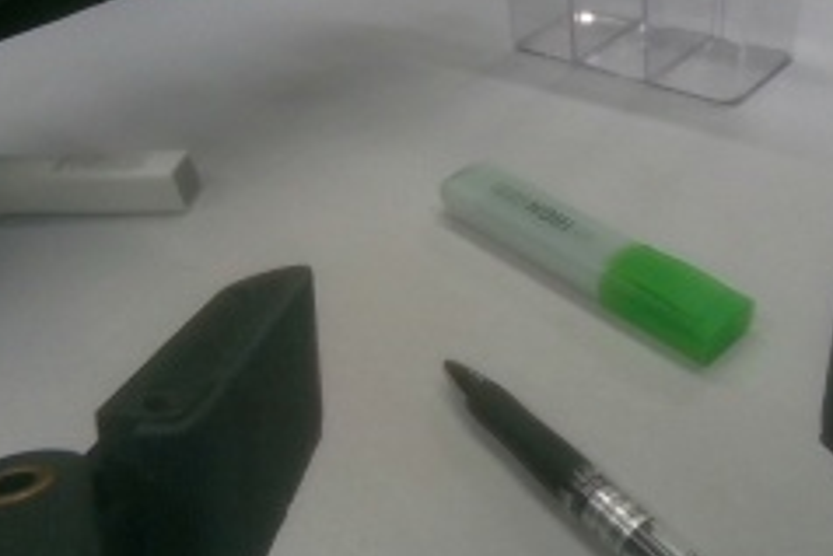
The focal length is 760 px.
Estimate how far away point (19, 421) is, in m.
0.228
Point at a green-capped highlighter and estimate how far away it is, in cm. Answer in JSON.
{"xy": [645, 288], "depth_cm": 22.2}
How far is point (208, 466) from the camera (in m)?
0.065
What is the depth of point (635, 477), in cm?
19.0
